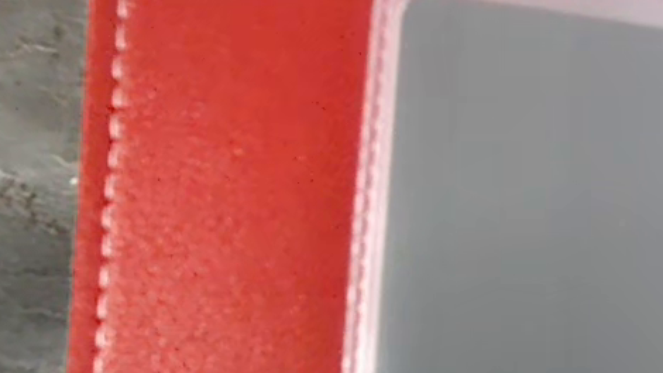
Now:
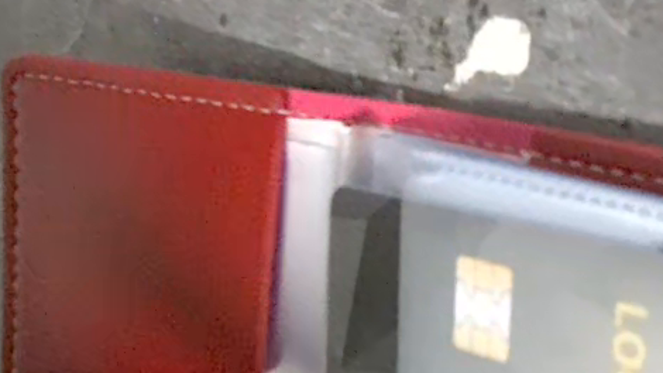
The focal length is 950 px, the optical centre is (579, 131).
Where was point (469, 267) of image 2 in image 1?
moved
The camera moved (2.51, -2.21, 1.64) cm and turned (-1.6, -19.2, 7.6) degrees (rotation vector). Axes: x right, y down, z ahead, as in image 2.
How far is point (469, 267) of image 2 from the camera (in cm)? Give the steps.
Match in image 1: it moved, so can't triangulate
Depth by eye: about 11.6 cm
